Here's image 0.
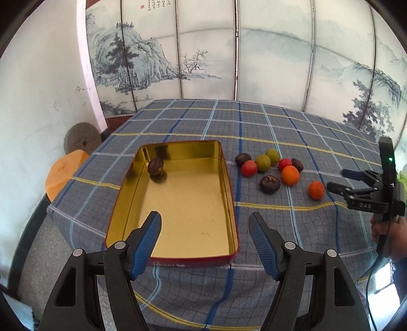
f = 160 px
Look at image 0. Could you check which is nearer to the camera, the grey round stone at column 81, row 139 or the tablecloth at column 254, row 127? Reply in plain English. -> That would be the tablecloth.
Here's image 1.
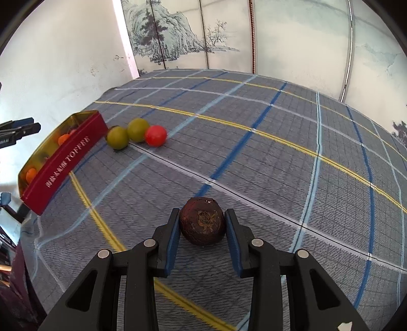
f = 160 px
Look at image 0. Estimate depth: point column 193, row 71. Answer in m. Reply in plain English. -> Point column 193, row 71 sits about 1.000m away.
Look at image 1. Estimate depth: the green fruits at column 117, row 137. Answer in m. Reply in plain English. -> 0.202m, roughly.
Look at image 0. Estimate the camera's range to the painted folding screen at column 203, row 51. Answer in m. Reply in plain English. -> It's 0.844m away.
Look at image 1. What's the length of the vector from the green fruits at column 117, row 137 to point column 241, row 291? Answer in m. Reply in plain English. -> ~0.236m
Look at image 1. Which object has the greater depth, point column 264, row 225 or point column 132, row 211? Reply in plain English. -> Point column 132, row 211 is further.
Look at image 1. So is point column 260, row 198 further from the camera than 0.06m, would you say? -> yes
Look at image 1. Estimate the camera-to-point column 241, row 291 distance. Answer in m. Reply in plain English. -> Looks like 0.091m.
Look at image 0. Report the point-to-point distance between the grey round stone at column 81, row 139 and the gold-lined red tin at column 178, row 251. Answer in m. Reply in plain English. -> It's about 1.624m.
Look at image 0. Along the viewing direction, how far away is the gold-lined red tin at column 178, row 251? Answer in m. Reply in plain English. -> Depth: 0.207m.
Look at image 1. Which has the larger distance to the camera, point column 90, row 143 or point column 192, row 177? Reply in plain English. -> The more distant is point column 90, row 143.
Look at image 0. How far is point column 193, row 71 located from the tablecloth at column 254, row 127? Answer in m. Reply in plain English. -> The distance is about 0.842m.
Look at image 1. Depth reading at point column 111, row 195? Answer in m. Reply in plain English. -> Somewhere near 0.167m.
